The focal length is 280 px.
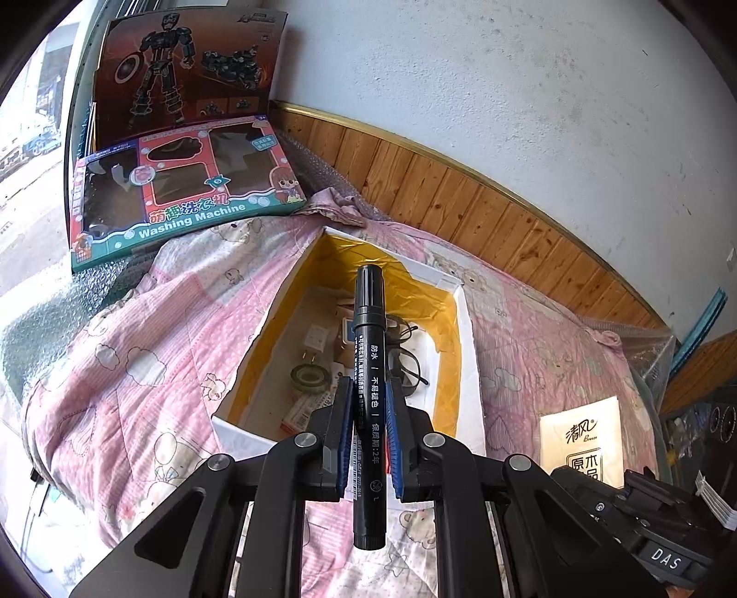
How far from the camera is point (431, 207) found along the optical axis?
697mm

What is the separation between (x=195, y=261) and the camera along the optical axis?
1.288 ft

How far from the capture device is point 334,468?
0.232 feet

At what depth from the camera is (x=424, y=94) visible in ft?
1.694

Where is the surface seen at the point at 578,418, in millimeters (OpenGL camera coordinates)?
(122, -62, -122)

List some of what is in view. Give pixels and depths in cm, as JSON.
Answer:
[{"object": "pink quilt", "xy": [137, 349], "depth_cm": 27.4}, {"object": "tissue pack", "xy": [585, 441], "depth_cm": 11.3}, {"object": "black marker", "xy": [367, 322], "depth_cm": 12.9}]

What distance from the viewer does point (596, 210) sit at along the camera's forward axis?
562 mm

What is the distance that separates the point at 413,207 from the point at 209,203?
1.642ft

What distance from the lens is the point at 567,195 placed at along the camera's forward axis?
22.43 inches

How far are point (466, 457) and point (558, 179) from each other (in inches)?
30.45

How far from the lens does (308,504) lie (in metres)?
0.241

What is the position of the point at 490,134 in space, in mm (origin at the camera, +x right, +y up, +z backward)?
(295, 432, -540)

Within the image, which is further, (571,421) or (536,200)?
(536,200)

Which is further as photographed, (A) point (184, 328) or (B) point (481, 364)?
(B) point (481, 364)

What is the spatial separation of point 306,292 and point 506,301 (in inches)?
20.38

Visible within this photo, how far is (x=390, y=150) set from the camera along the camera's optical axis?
24.61 inches

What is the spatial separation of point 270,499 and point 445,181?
733mm

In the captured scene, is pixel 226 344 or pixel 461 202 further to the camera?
pixel 461 202
